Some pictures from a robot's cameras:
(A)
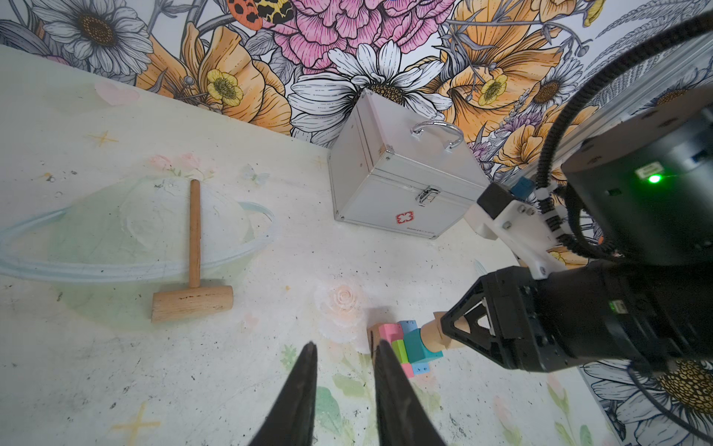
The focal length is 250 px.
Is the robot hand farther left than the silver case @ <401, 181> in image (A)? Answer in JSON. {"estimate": true}
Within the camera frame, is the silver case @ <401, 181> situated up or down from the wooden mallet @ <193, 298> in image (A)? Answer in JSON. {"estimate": "up"}
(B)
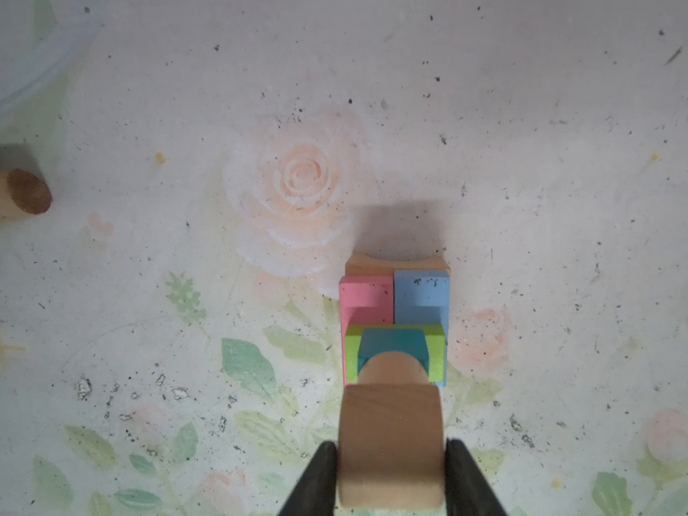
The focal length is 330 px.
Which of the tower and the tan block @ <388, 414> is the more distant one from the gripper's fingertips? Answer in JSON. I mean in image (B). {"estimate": "tower"}
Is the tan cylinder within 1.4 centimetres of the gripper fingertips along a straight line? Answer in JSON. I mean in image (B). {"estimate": false}
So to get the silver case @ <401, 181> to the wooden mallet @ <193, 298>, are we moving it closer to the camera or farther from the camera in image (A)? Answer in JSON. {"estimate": "closer"}
